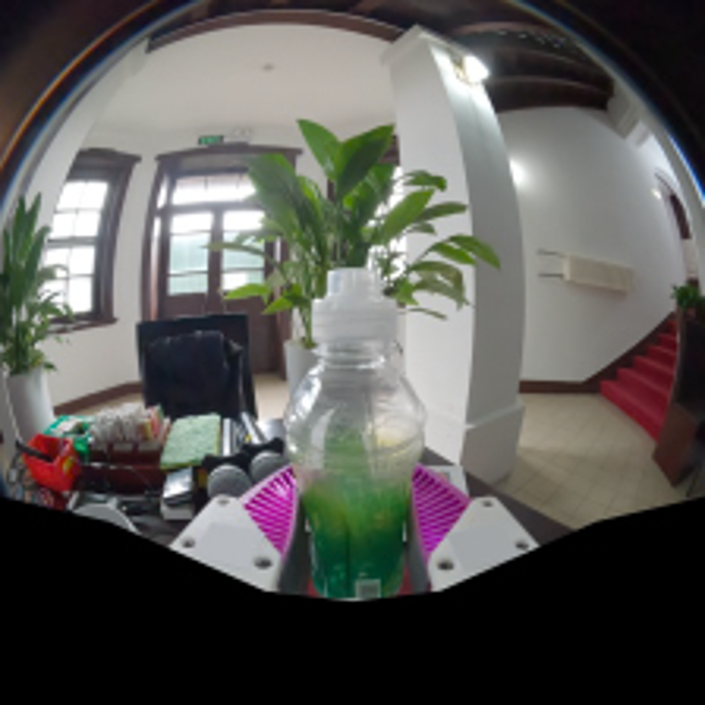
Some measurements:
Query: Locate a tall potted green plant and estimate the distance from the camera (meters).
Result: <354, 215>, 0.44 meters
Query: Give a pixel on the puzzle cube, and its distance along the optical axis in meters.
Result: not found
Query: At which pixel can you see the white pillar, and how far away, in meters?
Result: <442, 180>, 0.45 meters
